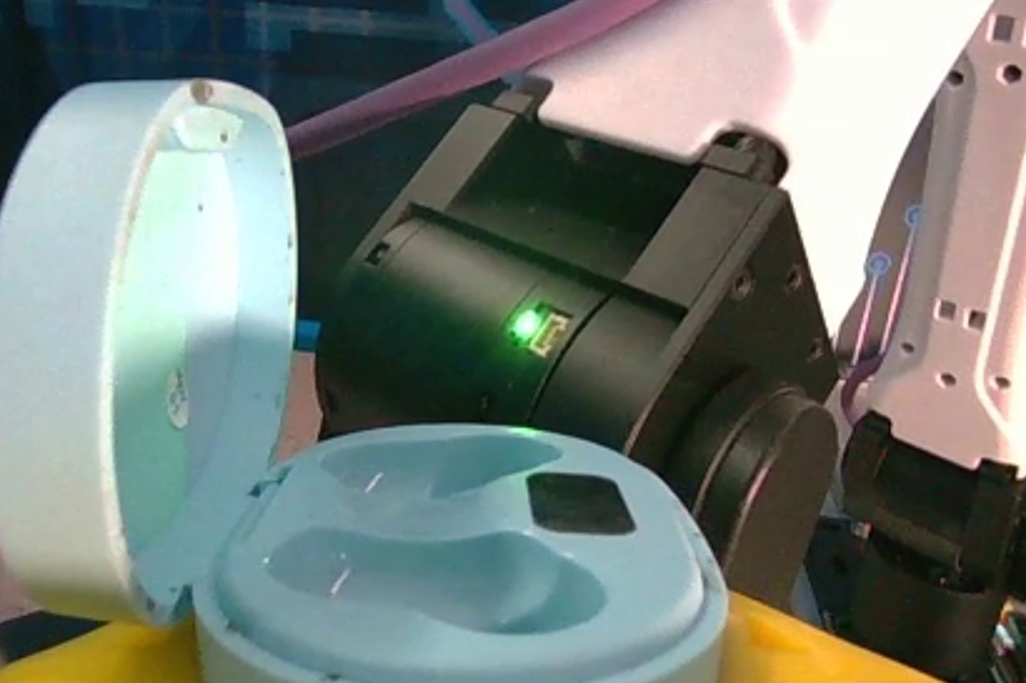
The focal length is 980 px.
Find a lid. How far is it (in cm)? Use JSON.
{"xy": [111, 273], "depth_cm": 6.6}
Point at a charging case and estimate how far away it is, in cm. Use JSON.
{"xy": [411, 649], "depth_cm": 6.5}
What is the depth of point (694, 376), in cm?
14.0
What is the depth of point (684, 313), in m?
0.14
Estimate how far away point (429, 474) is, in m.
0.09
